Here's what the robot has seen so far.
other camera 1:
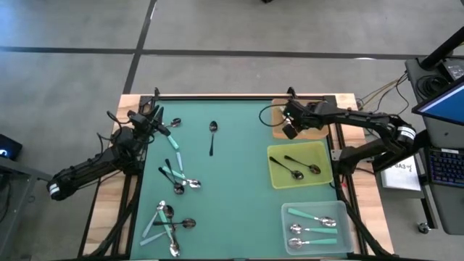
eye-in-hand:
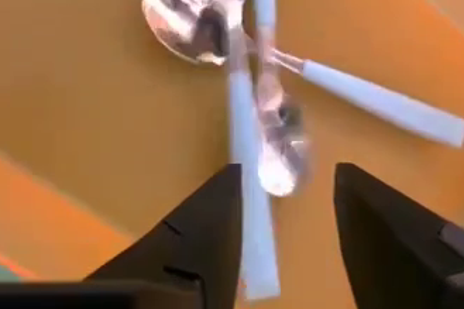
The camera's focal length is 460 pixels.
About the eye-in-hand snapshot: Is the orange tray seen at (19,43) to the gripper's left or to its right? Left
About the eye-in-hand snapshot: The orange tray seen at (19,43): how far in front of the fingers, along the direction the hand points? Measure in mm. Approx. 75mm
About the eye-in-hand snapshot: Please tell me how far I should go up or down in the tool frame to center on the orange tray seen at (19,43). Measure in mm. Up 20mm
